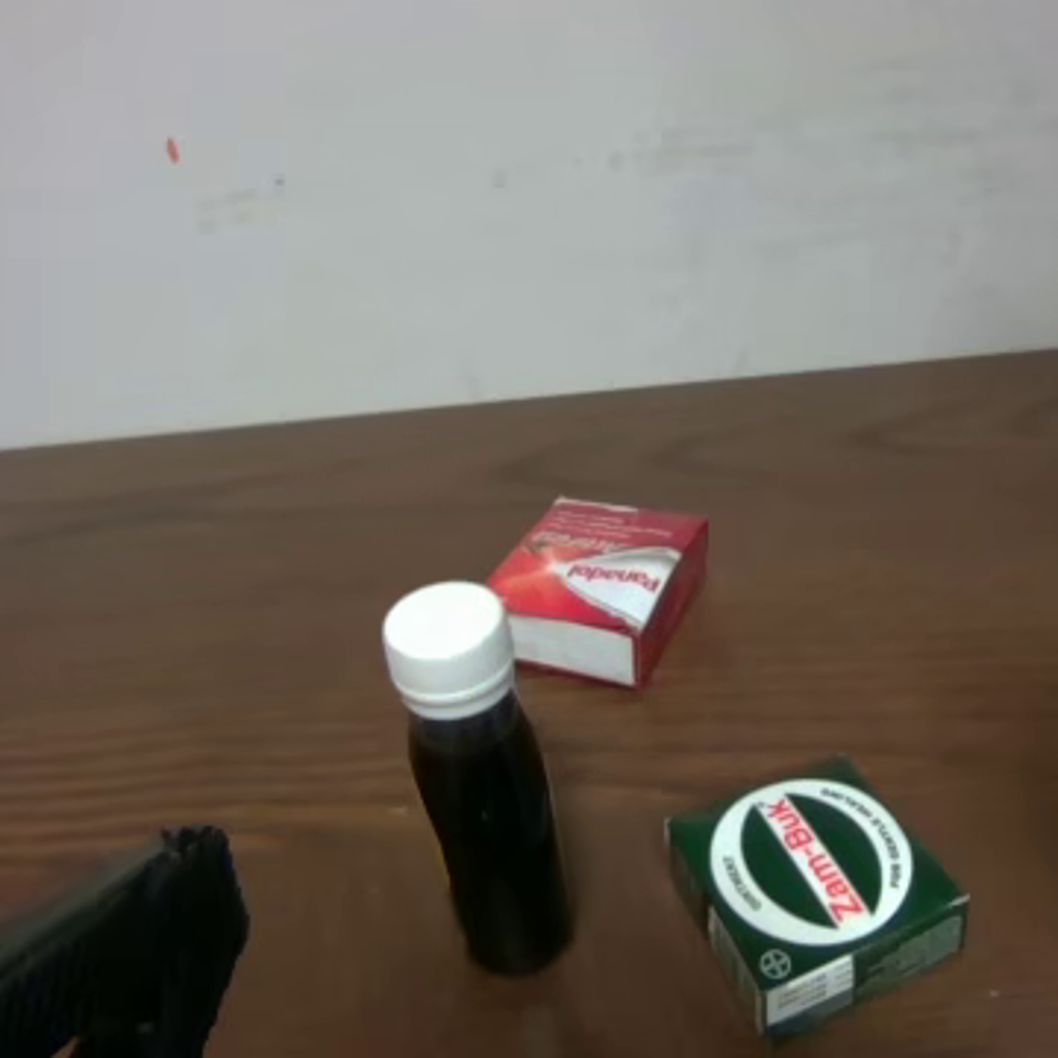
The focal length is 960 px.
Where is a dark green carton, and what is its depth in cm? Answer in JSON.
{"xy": [827, 906], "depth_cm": 25.0}
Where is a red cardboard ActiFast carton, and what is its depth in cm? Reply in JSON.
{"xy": [606, 568], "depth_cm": 37.9}
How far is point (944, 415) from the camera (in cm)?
55.5
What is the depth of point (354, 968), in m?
0.273
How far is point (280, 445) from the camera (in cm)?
58.4
